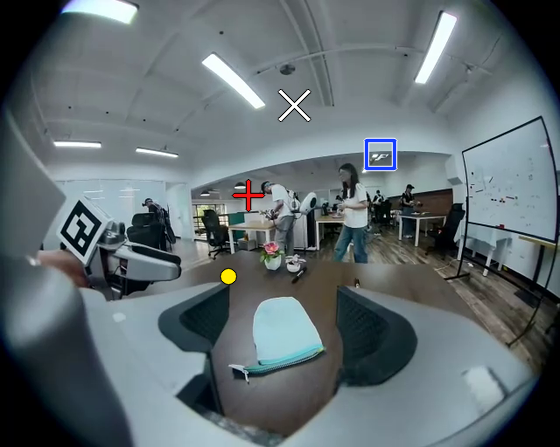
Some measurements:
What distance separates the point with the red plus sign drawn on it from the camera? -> ~5.36 m
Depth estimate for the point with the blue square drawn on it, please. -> ~2.18 m
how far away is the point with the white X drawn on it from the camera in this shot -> ~2.54 m
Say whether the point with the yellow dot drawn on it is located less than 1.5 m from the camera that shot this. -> Yes
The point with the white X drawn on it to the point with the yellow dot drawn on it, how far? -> ~3.66 m
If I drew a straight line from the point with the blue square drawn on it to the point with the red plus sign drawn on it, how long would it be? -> ~4.68 m
